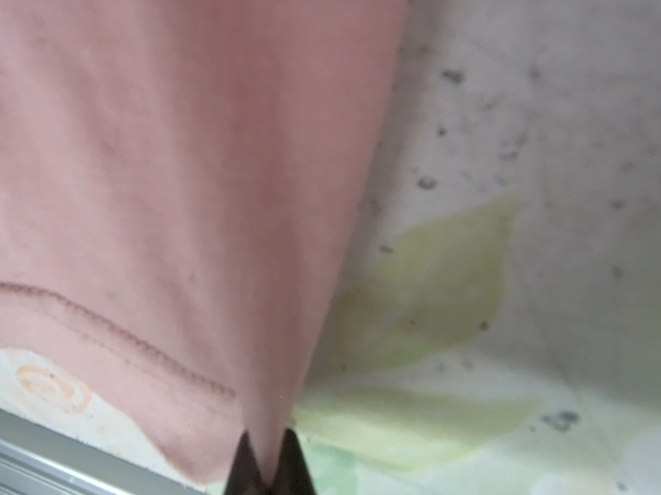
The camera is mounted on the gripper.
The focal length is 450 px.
Q: In this image, is the cloth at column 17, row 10 less than 0.054 meters from the tips of the fingers? Reply YES or NO.
A: NO
